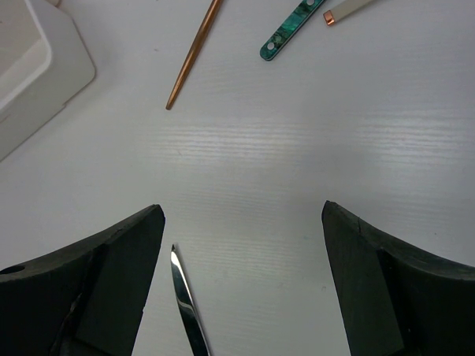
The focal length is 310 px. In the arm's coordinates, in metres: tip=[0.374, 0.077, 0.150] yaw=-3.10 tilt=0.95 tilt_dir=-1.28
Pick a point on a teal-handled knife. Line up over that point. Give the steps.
Teal-handled knife: pixel (287, 31)
Where the gripper would land: (296, 195)
Offset right in the image: about 0.000 m
Offset up in the image: about 0.134 m
Image right, in the arm's axes = (cos(yaw), sin(yaw)) = (cos(-3.10), sin(-3.10)) = (-0.999, -0.042)
Image up, in the arm's axes = (-sin(yaw), cos(yaw)) = (0.042, -0.999)
Move = offset right * image right + offset up * image up = 0.000 * (-0.999, -0.042) + 0.134 * (0.042, -0.999) = (0.006, -0.134) m
Goal = tip + move = (0.374, 0.077) + (0.006, -0.134) = (0.380, -0.057) m
Distance to move = sqrt(0.006^2 + (-0.134)^2) = 0.134 m
Lined up already (within 0.02 m)? 0.134 >= 0.02, so no
